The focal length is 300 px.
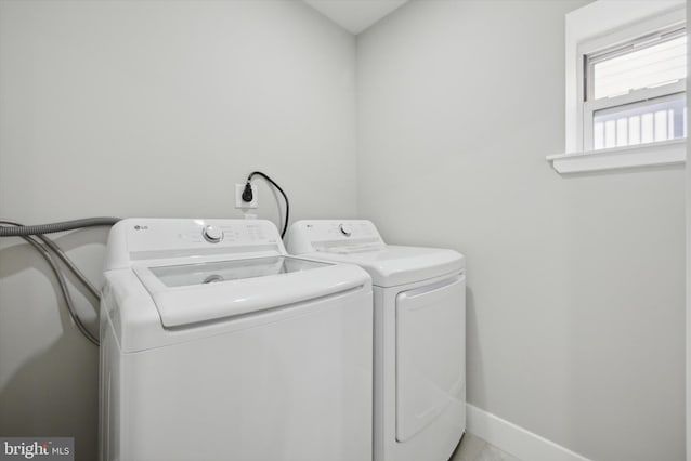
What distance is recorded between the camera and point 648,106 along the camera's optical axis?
1138 mm

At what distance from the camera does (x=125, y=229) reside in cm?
101

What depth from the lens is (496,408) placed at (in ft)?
4.59

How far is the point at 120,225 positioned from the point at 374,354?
96 centimetres

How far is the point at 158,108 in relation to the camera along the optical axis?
1.24m

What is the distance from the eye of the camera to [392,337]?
0.96 meters

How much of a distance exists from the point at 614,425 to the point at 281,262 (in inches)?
53.5

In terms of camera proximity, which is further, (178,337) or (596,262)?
(596,262)

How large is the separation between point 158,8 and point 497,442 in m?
2.41

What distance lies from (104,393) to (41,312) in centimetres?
47

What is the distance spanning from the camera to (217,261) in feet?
3.64

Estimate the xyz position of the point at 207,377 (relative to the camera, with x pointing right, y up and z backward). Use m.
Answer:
(-0.26, -0.28, -0.57)

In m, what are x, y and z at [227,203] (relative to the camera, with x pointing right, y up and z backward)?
(-0.57, 0.13, -1.45)

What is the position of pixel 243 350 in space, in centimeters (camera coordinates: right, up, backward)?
(-21, -25, -61)

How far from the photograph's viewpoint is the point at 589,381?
3.75 ft

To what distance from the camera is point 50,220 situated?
1019 millimetres

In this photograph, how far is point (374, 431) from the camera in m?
0.97

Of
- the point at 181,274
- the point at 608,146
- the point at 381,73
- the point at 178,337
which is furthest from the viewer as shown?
the point at 381,73

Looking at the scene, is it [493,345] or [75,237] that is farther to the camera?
[493,345]

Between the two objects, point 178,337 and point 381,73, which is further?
point 381,73

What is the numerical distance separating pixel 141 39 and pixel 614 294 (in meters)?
2.06

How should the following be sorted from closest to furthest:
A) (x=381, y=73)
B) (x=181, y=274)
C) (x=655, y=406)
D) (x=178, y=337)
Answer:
(x=178, y=337), (x=181, y=274), (x=655, y=406), (x=381, y=73)

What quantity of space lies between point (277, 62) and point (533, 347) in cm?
189
